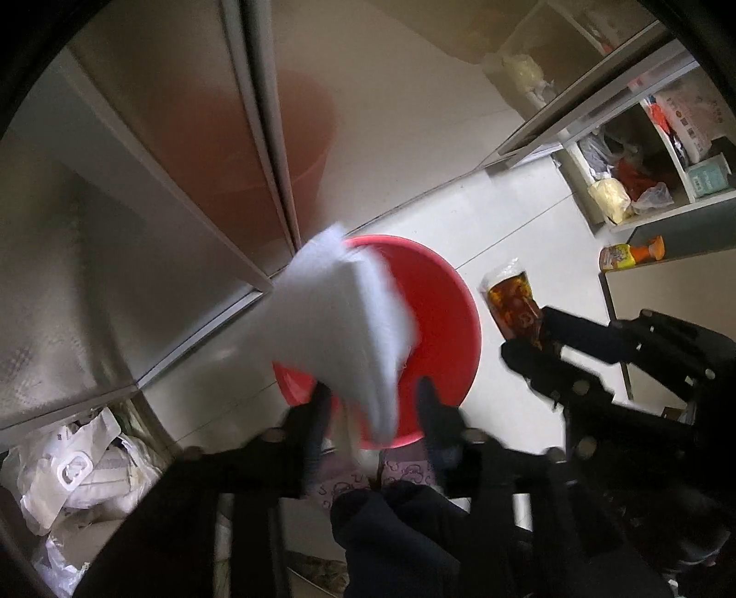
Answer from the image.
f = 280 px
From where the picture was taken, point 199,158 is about 95mm away.
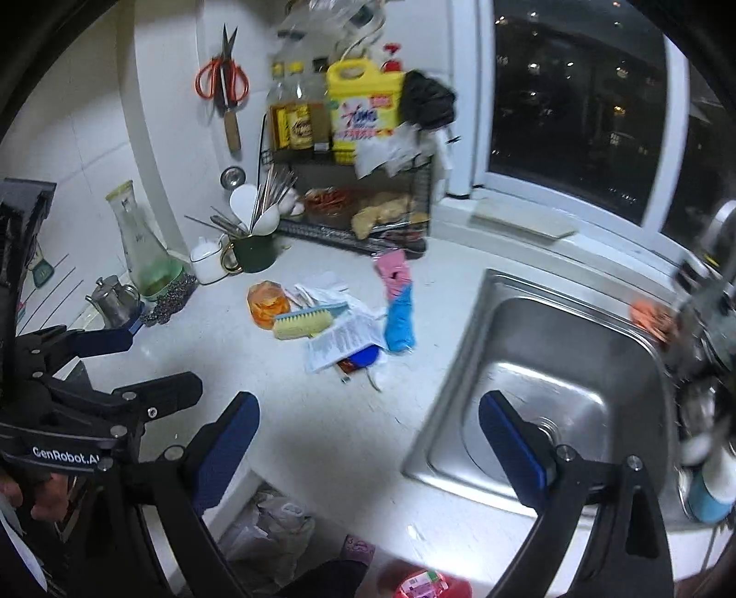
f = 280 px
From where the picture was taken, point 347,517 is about 205mm away.
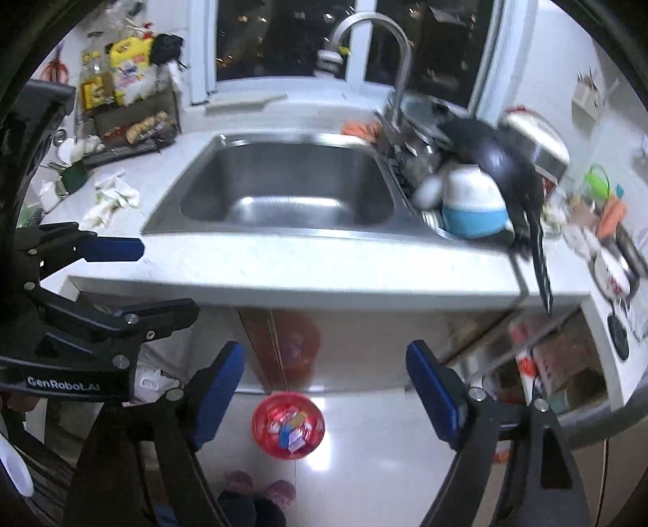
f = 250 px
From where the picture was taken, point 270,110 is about 545mm away.
